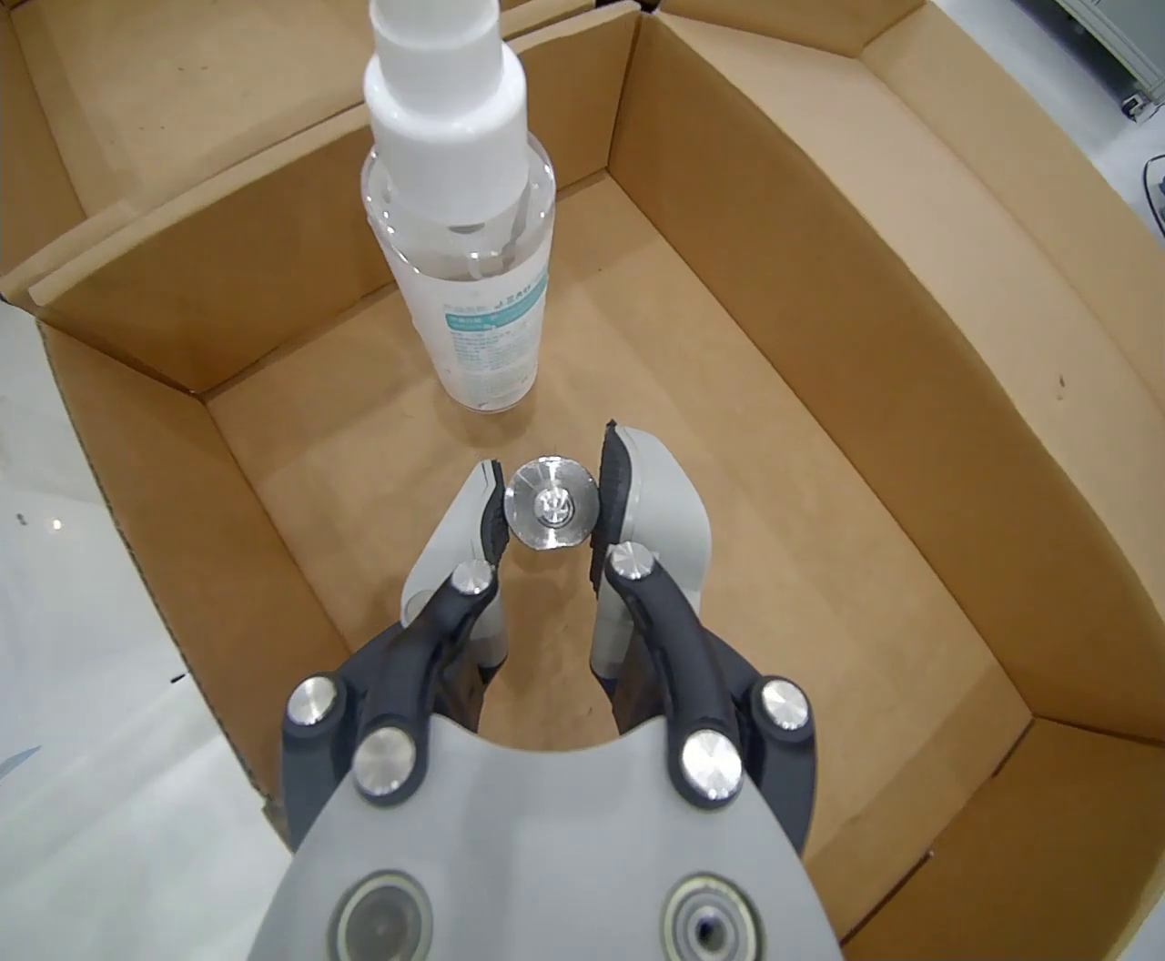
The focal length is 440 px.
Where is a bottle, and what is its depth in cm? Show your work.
Pixel: (464, 245)
Endpoints: (364, 206), (554, 206)
Span in the image = 554 − 364 = 190 px
Physical span ≈ 3.9 cm
Distance = focal length × physical span ÷ span in the image = 440 × 3.9 ÷ 190 = 9.0 cm
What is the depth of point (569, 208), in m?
0.196
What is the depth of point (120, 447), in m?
0.108
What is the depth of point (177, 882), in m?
0.132
